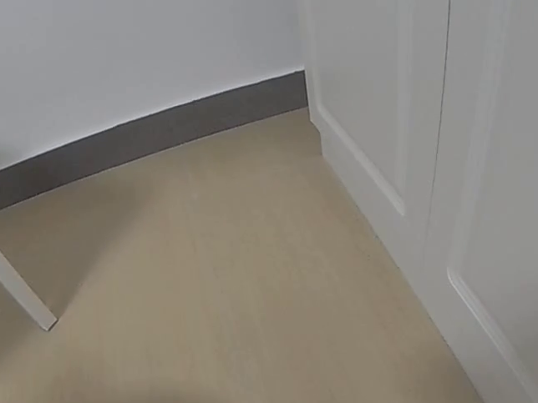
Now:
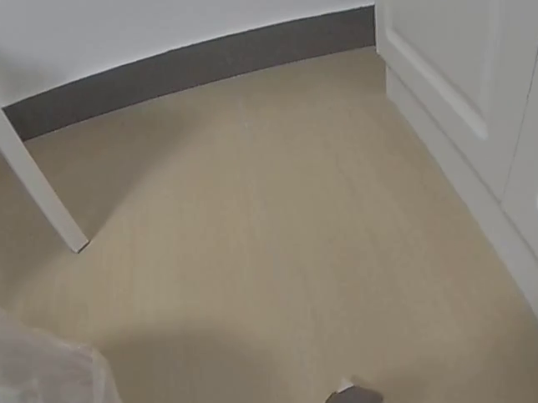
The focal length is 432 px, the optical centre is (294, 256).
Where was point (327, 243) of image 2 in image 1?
[272, 310]
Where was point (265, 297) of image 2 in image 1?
[220, 365]
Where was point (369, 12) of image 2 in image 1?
[301, 77]
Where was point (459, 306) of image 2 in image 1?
[392, 361]
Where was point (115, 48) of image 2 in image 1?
[66, 125]
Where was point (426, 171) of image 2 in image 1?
[360, 233]
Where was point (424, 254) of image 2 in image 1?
[360, 315]
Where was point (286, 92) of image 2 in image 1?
[230, 158]
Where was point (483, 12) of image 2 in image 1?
[392, 107]
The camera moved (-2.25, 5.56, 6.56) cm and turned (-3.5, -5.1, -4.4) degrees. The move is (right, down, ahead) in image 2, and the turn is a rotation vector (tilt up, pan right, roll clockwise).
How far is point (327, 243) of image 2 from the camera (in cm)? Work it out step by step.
Match in image 1: (272, 310)
Lens distortion: small
With the camera's turn undone = (272, 310) rotated by (3.5, 5.1, 4.4) degrees = (307, 283)
Disparity in y = 283 - 243 = 40 px
Pixels from centre = 283 - 256 = 27 px
Depth = (focal length * move down - pixels from centre * move ahead) / disparity = (432 * 5.56 - 27 * 6.56) / 40 = (2401.92 - 177.12) / 40 = 2224.8 / 40 = 55.6 cm
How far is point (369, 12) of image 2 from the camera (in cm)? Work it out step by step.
Match in image 1: (301, 77)
Lens distortion: too large to triangulate
Depth: about 82.6 cm
